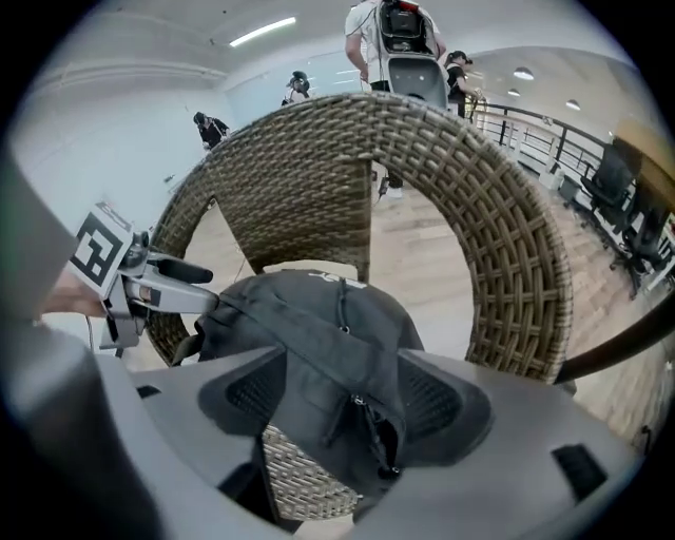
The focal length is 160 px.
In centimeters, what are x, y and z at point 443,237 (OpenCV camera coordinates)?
(63.6, -20.8, 87.4)

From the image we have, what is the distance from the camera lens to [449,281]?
0.707 metres

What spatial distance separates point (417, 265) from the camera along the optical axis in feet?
2.629

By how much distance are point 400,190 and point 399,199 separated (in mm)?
86

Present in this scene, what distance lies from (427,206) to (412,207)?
0.396 feet

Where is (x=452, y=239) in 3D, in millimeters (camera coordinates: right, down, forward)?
(690, -193, 851)

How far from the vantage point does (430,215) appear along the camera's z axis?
1017mm

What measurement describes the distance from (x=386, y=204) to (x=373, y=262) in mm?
610

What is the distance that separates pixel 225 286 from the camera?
41.01 inches

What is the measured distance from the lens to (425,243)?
0.879 meters

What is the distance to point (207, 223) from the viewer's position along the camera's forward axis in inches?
76.97

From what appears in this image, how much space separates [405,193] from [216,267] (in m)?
1.780

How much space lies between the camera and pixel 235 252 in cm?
124.8

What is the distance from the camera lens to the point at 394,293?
2.407ft

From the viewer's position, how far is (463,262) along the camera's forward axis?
0.748m

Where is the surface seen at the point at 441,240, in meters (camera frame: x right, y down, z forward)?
(0.611, -0.184, 0.863)
